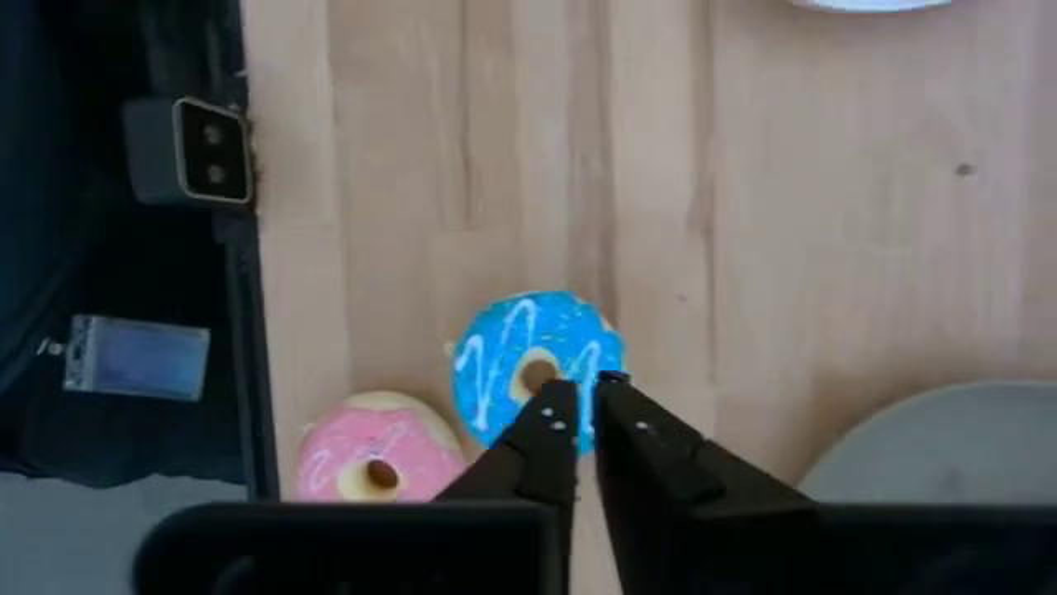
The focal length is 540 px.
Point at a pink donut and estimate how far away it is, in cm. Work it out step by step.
Location: (380, 448)
Opposite edges: (301, 447), (458, 447)
Apparent span = 458 - 301 = 157 px
True span ≈ 7.6 cm
Distance from the camera = focal length × true span / apparent span = 540 × 7.6 / 157 = 26.1 cm
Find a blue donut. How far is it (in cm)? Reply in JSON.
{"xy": [540, 324], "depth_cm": 24.1}
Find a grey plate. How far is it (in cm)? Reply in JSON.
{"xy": [955, 447], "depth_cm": 25.6}
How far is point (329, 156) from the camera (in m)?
0.278
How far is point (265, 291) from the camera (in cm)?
28.4
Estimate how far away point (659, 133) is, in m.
0.262
